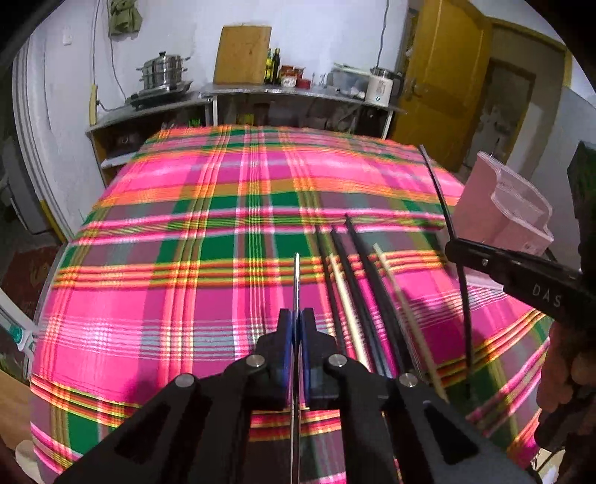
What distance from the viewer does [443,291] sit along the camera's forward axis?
0.712 ft

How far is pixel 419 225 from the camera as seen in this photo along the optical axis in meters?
0.293

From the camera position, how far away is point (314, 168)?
13.59 inches

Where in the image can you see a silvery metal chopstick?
(297, 276)

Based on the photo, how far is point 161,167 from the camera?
325 mm

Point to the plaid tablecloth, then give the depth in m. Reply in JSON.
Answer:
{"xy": [186, 261], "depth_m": 0.207}

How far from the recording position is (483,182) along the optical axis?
0.185 meters

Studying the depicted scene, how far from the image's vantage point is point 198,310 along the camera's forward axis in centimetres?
17.7

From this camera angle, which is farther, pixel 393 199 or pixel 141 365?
pixel 393 199

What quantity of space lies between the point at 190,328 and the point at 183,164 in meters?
0.291

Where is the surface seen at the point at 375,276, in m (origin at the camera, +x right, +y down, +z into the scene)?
(0.081, 0.020, 0.220)

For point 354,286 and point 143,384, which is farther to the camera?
point 354,286

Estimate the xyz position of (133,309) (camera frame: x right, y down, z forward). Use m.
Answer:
(-0.143, 0.047, 0.164)

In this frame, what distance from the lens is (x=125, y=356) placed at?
0.444 ft

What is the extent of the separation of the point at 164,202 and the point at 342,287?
245mm

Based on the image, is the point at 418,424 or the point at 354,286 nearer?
the point at 418,424

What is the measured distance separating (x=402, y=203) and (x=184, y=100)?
1082 millimetres

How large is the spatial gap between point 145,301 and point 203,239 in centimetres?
8.9

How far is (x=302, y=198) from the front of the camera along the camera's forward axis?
28.9 centimetres
